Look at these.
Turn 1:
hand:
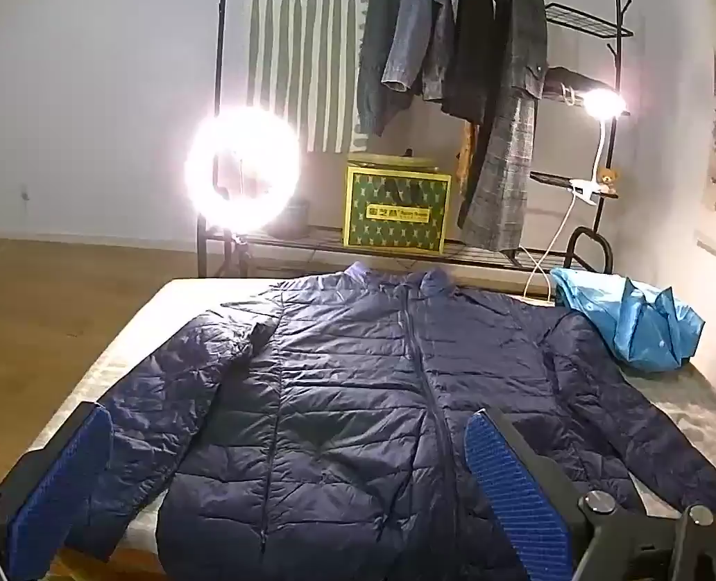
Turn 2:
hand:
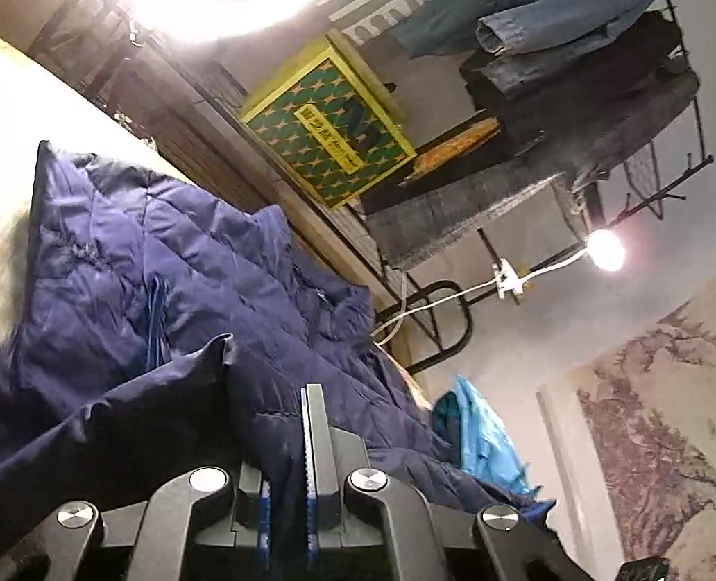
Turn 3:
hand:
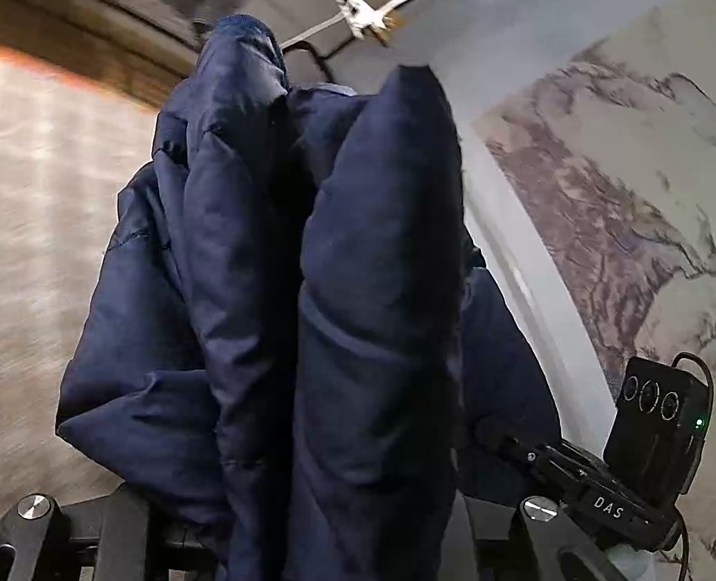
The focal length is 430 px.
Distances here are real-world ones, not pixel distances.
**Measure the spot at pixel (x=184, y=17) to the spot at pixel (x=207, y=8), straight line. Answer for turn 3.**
about 4 centimetres

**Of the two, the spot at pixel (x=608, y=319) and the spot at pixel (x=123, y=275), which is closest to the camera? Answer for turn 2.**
the spot at pixel (x=123, y=275)

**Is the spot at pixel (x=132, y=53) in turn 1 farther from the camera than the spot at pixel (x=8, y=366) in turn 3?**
yes

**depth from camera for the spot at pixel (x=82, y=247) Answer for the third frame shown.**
about 24 centimetres

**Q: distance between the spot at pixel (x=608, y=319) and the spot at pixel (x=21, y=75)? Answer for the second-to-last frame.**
about 174 centimetres

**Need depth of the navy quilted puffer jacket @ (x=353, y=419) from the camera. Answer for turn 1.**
about 50 centimetres

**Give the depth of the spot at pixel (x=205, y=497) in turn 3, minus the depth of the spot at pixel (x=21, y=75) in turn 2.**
-22 centimetres

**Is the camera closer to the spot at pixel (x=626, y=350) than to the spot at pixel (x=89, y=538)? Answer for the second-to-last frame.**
no

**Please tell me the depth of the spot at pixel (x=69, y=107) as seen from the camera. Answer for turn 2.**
about 33 centimetres

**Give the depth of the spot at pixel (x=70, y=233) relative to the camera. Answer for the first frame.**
about 180 centimetres

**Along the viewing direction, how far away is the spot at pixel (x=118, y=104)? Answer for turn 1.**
about 152 centimetres

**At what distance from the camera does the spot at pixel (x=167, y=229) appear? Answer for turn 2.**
about 34 centimetres

